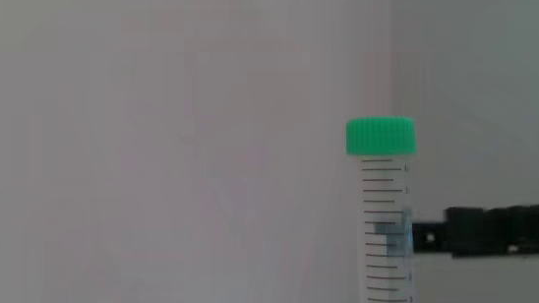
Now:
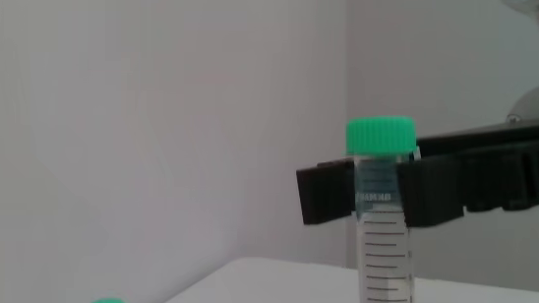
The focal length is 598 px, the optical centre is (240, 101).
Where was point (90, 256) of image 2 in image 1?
out of view
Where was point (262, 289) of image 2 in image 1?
out of view
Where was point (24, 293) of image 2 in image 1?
out of view
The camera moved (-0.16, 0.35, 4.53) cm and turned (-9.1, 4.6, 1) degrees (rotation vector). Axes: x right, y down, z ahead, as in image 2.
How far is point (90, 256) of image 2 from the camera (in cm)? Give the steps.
Same point in image 1: out of view, so can't triangulate
Depth ~ 53.9 cm
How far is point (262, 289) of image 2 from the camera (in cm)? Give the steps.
Same point in image 1: out of view, so can't triangulate
Depth ~ 66.7 cm
